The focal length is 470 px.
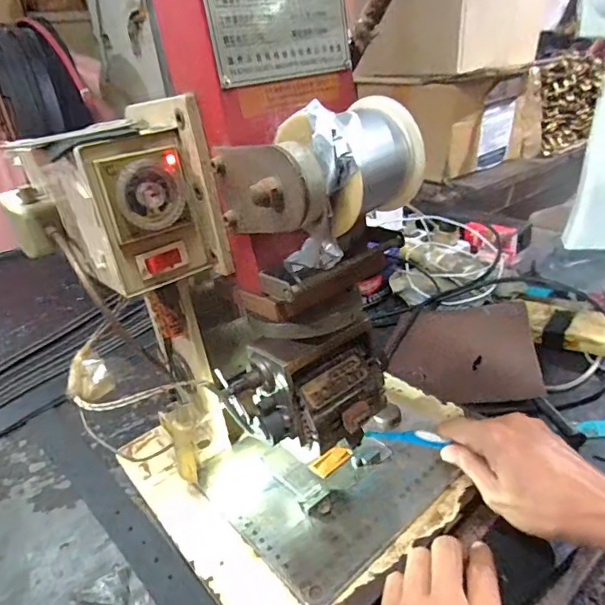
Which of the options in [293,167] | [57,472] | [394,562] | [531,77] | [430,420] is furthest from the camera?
[531,77]

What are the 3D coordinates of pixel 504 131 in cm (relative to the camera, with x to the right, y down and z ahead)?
(51.9, -44.0, 120.3)

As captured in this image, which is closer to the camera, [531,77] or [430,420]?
[430,420]

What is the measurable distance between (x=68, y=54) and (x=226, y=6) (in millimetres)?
1189

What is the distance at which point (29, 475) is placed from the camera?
506 mm

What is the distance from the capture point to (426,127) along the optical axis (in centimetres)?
123.5

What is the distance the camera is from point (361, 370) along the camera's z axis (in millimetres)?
359

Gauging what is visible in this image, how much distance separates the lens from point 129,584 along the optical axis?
15.36 inches

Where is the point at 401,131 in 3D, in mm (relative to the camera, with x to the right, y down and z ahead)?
(54, -94, 258)

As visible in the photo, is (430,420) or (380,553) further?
(430,420)

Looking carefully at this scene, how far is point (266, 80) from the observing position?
0.859ft

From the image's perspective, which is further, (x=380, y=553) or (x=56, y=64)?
(x=56, y=64)

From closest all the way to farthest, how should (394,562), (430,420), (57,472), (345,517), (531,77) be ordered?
(394,562) < (345,517) < (430,420) < (57,472) < (531,77)

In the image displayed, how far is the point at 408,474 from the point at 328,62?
1.014ft

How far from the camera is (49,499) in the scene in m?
0.473

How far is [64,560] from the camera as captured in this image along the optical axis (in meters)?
0.414

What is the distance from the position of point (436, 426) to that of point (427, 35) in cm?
99.4

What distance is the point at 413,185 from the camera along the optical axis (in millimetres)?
273

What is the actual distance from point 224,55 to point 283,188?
79 millimetres

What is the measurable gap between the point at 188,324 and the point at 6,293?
0.669 m

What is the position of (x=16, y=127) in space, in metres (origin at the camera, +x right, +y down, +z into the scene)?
(-0.684, -0.420, 1.121)

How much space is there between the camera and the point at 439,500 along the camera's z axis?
354mm

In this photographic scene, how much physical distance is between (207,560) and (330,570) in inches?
3.78
